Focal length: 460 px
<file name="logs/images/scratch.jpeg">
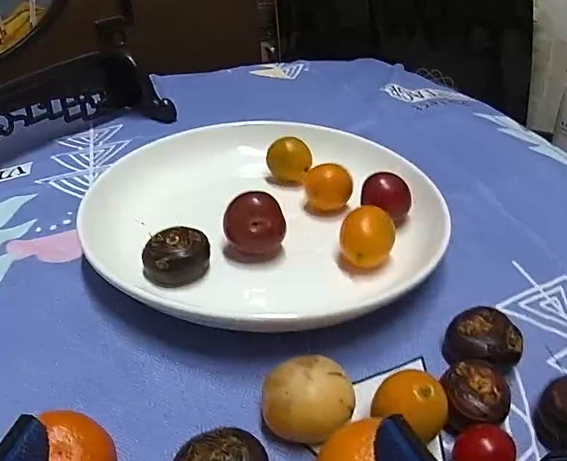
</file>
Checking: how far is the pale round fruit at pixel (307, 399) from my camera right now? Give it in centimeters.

17.9 centimeters

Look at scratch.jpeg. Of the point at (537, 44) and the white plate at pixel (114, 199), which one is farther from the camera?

the point at (537, 44)

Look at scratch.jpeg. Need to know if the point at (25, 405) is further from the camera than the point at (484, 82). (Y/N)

N

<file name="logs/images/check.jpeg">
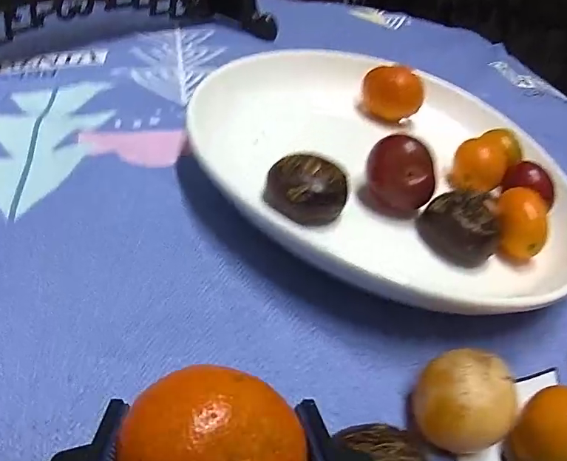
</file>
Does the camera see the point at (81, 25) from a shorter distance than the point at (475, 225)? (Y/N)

N

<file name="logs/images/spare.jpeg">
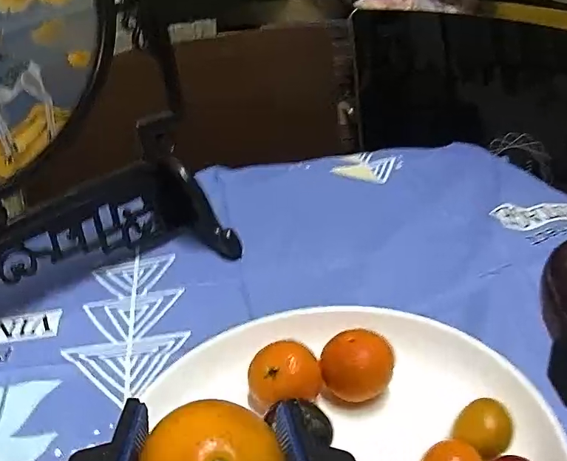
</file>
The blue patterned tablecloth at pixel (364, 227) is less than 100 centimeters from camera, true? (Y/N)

Y

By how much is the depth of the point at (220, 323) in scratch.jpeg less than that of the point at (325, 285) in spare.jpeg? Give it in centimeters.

16.5 centimeters

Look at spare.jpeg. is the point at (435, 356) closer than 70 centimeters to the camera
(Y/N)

Y

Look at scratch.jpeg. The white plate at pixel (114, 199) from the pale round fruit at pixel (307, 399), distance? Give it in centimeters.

21.8 centimeters

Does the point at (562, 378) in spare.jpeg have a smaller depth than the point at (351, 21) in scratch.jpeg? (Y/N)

Y

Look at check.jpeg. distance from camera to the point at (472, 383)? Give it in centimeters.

14.4 centimeters

